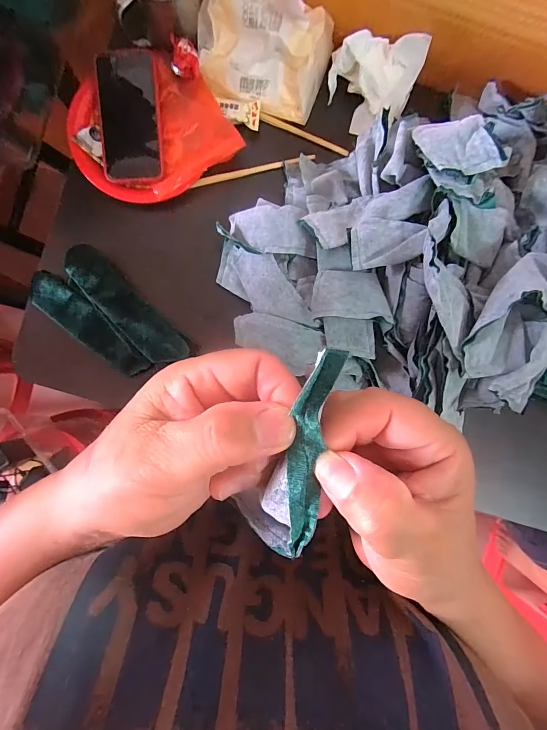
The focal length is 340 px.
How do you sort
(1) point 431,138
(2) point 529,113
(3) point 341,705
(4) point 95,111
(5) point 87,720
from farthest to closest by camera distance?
1. (4) point 95,111
2. (2) point 529,113
3. (1) point 431,138
4. (3) point 341,705
5. (5) point 87,720

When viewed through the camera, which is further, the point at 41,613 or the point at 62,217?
the point at 62,217

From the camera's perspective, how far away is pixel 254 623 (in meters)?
0.169

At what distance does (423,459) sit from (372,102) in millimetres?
450

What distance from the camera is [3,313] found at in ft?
3.029

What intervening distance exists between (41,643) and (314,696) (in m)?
0.116

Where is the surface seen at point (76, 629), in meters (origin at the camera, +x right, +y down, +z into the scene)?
(-0.082, 0.110, 0.143)

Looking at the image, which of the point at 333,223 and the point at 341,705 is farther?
the point at 333,223

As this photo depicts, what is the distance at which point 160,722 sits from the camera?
12.9 cm

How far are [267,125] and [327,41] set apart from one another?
0.331 ft

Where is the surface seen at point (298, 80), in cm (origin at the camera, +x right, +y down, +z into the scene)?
(2.8, -31.5, 38.1)

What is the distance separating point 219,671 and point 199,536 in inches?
2.37

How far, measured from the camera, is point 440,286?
0.299 metres

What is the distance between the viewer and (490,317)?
30.0cm

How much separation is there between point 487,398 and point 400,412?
276 millimetres

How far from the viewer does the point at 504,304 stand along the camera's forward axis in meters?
0.289

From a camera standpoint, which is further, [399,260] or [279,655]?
[399,260]

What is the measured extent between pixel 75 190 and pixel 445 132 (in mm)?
397

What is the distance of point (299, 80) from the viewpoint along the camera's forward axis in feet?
1.251

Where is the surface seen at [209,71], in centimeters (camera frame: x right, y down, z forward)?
(-7.4, -33.8, 39.7)

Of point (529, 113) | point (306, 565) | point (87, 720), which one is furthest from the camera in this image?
point (529, 113)

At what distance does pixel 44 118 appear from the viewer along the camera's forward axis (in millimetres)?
421

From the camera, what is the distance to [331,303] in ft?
1.122
